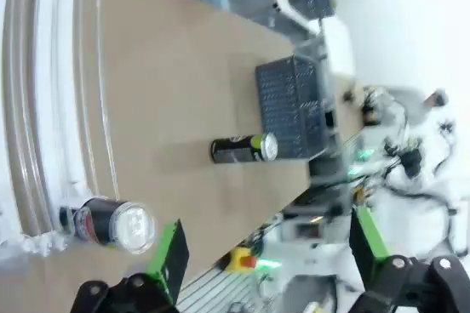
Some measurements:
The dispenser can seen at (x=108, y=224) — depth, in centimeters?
27.8 centimeters.
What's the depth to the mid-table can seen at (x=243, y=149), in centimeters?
62.8 centimeters.
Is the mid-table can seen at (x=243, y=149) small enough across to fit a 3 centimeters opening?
No.
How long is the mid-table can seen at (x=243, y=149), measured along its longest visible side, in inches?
5.9 inches.
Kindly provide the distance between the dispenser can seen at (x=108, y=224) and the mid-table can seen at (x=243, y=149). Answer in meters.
0.375 meters.
